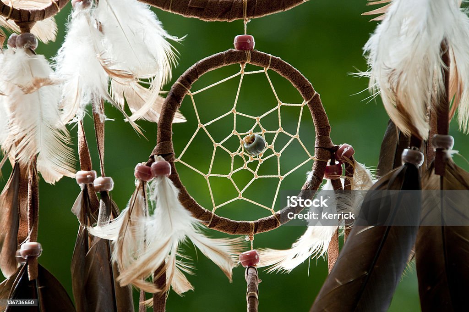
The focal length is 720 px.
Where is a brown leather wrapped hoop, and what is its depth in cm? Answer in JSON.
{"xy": [177, 101], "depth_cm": 33.2}
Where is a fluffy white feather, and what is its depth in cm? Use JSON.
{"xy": [172, 238], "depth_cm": 31.6}
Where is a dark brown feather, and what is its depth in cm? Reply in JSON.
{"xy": [391, 149], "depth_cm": 34.1}
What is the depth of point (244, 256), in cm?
34.9
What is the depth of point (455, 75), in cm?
32.1
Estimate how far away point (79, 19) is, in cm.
33.4
